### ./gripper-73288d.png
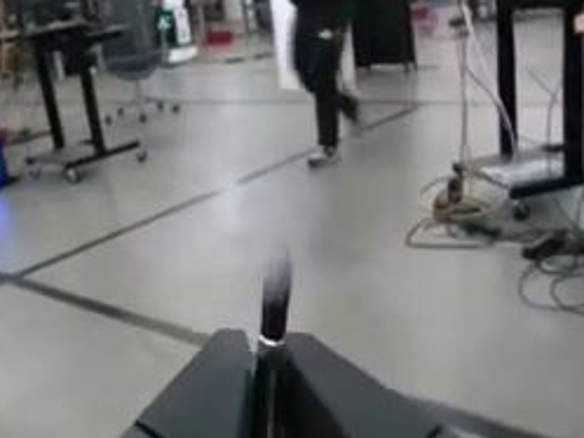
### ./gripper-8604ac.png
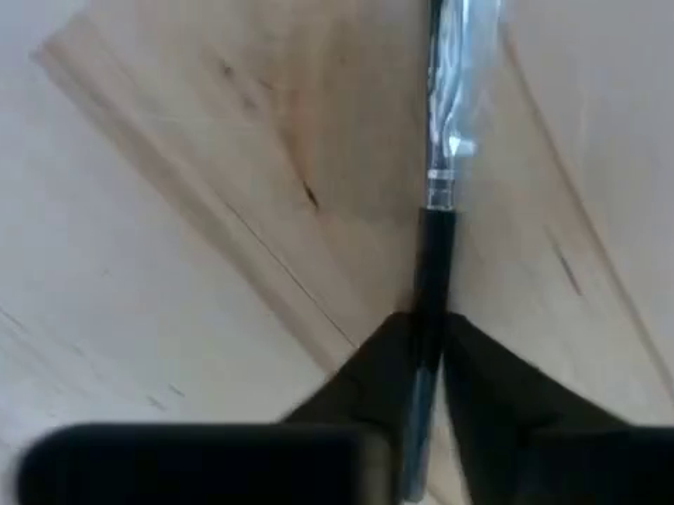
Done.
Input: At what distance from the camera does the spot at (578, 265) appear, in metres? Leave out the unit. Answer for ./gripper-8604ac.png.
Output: 0.1
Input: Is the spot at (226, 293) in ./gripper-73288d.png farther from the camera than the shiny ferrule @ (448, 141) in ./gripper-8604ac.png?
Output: Yes
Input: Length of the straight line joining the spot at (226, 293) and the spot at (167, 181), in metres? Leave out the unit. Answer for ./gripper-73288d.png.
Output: 1.7
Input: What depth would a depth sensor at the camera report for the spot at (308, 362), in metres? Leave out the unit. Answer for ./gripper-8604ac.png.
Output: 0.1
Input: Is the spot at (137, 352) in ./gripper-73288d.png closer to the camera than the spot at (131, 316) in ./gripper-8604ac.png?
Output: No
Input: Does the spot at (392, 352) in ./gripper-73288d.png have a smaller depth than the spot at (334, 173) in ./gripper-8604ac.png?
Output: No
